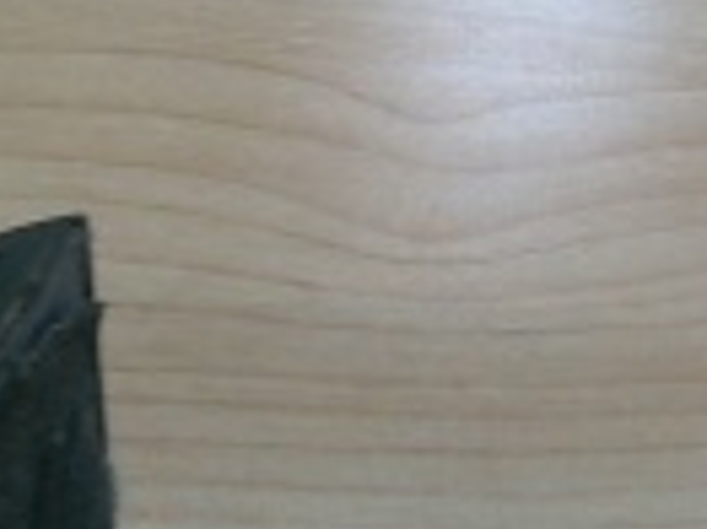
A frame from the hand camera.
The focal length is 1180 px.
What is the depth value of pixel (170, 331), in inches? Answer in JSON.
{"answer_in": 5.7}

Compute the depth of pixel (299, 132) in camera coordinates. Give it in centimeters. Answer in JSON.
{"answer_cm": 17.3}

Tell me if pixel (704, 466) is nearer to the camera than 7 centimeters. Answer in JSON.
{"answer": false}

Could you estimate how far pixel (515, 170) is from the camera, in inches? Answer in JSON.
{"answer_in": 6.9}

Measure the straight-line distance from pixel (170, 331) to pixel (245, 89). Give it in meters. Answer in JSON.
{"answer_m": 0.048}

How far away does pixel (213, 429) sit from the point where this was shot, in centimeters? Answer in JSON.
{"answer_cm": 13.5}

